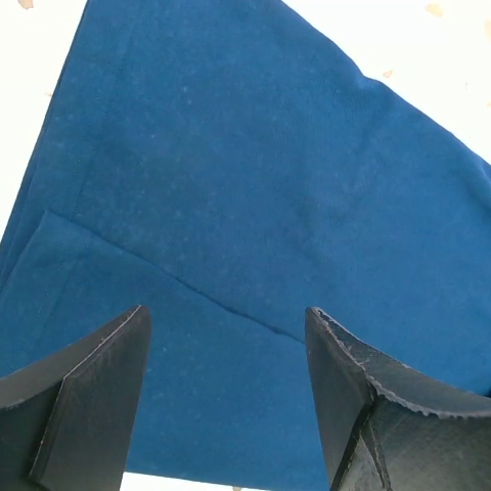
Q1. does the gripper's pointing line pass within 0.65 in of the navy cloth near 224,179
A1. no

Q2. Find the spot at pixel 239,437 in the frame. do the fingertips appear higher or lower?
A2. higher

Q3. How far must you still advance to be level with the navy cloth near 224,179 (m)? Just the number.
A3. 0.119

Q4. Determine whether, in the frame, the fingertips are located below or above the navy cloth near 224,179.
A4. below

